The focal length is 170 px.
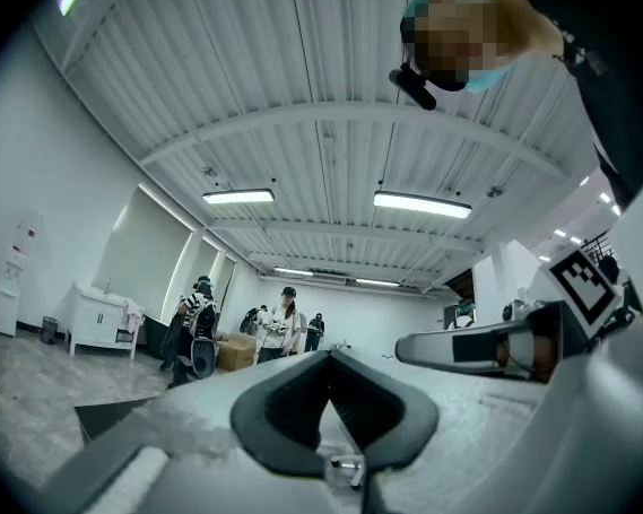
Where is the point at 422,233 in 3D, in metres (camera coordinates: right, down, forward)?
(1.710, -0.414, 2.639)

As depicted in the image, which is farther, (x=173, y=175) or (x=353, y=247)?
(x=353, y=247)

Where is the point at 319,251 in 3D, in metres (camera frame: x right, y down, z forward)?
(-0.053, -0.134, 4.022)

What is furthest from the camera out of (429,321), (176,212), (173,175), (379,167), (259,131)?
(429,321)

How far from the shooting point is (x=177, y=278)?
9.252 ft

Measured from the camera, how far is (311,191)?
2.254 metres

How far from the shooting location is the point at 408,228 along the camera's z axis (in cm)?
263.7

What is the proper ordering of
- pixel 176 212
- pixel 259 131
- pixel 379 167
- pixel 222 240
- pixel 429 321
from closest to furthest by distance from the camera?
pixel 259 131
pixel 379 167
pixel 176 212
pixel 222 240
pixel 429 321

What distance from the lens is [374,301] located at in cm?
465.8

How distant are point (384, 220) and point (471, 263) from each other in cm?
206.9

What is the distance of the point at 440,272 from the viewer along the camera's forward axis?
12.296ft

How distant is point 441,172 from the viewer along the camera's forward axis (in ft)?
5.074

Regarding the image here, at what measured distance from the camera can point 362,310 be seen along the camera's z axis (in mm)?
4604

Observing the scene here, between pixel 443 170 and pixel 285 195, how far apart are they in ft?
6.777

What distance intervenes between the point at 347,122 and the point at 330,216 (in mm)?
1514

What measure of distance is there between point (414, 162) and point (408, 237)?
138.0cm

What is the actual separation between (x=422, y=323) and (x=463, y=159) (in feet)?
14.673

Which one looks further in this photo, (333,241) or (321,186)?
(333,241)

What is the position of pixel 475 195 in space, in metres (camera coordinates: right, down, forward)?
(1.948, -0.795, 1.661)

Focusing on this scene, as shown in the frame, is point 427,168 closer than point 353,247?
Yes

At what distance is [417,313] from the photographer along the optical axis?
442.8cm

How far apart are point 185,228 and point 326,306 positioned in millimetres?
3968

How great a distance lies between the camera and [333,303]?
4738 mm
